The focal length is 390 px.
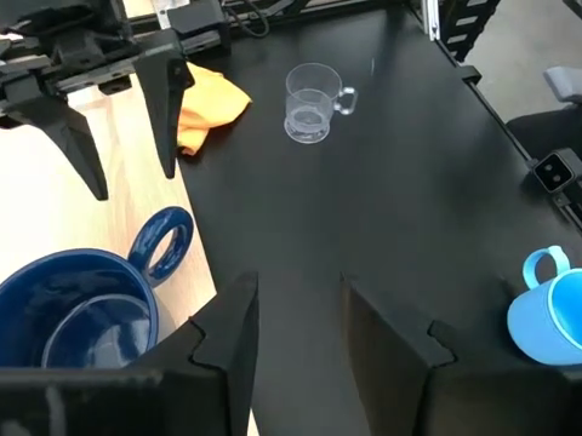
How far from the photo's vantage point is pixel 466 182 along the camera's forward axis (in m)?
0.569

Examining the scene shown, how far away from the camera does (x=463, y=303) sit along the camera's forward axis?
484 mm

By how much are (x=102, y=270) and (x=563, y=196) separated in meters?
0.586

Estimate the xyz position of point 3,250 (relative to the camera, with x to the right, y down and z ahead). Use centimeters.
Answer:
(-24.9, 2.8, 32.0)

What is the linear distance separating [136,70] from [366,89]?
0.466 m

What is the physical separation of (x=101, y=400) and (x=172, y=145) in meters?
0.258

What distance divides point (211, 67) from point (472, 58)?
70.44 inches

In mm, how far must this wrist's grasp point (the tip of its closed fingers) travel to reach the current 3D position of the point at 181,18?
217

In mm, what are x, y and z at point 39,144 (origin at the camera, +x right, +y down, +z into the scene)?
(-253, -74, 376)

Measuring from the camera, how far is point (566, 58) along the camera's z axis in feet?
6.689

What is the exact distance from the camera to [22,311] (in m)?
0.243

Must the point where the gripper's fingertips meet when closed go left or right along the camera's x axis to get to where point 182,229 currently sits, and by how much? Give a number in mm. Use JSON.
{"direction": "left", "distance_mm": 84}

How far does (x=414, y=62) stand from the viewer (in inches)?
26.82

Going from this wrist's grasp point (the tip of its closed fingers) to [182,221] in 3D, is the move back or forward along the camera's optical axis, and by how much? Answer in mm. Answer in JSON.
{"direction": "forward", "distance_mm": 169}

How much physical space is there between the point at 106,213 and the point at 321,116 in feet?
1.072

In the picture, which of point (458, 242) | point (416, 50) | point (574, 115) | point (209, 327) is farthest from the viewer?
point (574, 115)

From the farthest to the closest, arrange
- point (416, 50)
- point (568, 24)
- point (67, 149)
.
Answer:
point (568, 24) → point (416, 50) → point (67, 149)

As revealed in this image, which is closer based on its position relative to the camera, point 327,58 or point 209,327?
point 209,327

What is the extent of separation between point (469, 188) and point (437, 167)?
5.2 cm

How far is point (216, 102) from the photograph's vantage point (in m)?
0.576

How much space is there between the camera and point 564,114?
1008mm

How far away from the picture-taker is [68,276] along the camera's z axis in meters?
0.254

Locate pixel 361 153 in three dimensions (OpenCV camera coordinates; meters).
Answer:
(0.102, -0.095, 0.583)

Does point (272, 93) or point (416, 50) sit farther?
point (416, 50)

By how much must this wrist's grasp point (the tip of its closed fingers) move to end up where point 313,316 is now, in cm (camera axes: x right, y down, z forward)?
(2.3, 9.6, 35.3)

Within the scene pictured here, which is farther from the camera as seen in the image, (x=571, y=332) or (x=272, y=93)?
(x=272, y=93)

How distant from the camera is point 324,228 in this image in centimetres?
52.0
